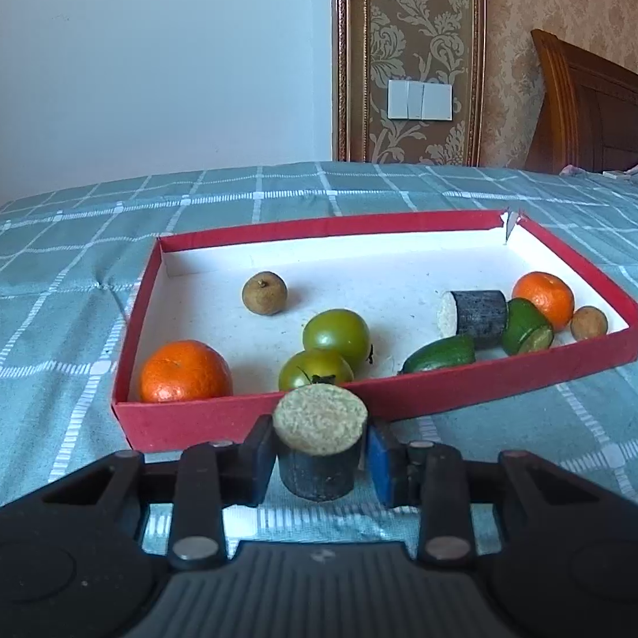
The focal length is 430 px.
1. To drag the red tray near (x=219, y=416) toward the centre of the photo, which way should it be pulled, left or right?
Right
2. Suppose the green wedge stays put and the orange near (x=183, y=371) is blown away from it. Would the orange near (x=183, y=371) drift to the right in the photo?
No
3. After a quarter turn clockwise, is the orange near (x=183, y=371) below or above the green wedge?
Above
4. If the only one of the orange near (x=183, y=371) and the small brown round fruit near (x=265, y=293) left unmoved is the one nearest the lens, is the orange near (x=183, y=371) left unmoved?
Yes
